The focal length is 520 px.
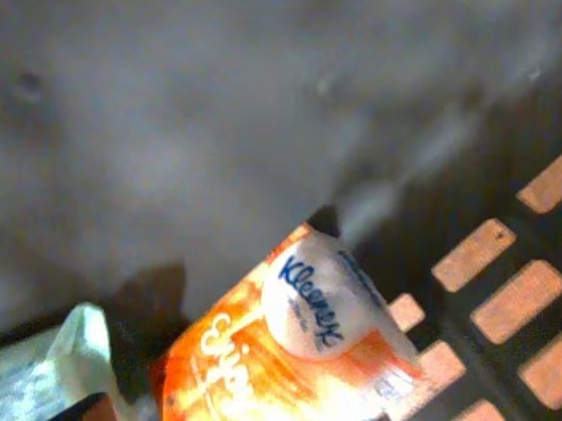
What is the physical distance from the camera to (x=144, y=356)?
177mm

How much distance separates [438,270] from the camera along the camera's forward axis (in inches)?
6.36

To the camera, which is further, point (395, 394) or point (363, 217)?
point (363, 217)

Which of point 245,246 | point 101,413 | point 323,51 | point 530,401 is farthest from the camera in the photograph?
point 245,246

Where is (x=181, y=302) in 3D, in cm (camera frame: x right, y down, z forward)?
(-3.2, 3.0, 17.1)

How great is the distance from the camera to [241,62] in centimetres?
14.3

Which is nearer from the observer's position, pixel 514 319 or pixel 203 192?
pixel 514 319

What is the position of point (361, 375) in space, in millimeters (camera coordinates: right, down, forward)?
(21, 44, 134)

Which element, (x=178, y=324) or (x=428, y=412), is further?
(x=178, y=324)

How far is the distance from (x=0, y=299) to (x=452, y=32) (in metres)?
0.15

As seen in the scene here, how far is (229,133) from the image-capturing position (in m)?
0.15

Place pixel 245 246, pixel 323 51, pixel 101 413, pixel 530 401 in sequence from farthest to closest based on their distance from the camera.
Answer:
pixel 245 246, pixel 323 51, pixel 530 401, pixel 101 413

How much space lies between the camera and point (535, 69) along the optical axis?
0.505 feet

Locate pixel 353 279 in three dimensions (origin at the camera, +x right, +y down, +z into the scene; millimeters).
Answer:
(22, 20, 150)

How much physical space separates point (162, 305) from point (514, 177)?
120mm

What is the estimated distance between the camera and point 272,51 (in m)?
0.14

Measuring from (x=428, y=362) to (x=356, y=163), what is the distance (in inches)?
2.51

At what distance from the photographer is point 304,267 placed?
15.1cm

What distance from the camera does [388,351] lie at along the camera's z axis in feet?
0.44

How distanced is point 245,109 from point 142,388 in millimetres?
95

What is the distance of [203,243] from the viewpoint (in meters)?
0.16

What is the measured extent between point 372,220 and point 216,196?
51mm

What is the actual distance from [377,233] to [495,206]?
0.128ft
